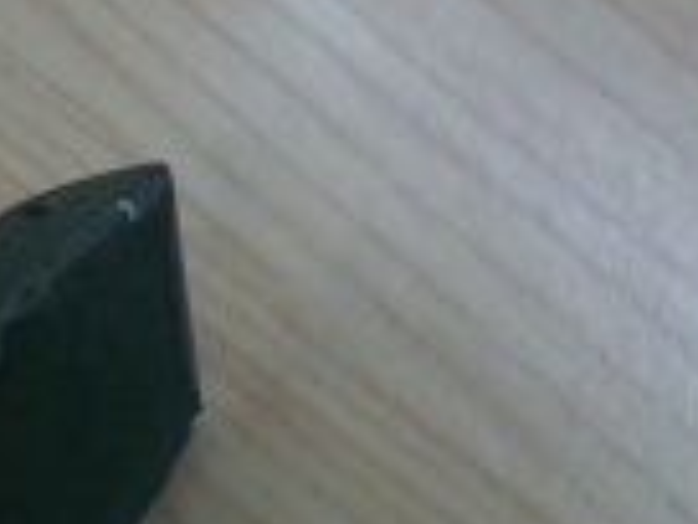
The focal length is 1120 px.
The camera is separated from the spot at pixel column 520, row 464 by 10.0 centimeters.
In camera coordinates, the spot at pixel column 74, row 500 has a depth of 7.9 centimeters.
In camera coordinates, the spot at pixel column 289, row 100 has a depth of 11.8 centimeters.
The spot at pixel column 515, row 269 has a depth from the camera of 10.6 centimeters.
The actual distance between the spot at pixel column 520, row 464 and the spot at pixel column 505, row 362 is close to 0.9 centimeters.
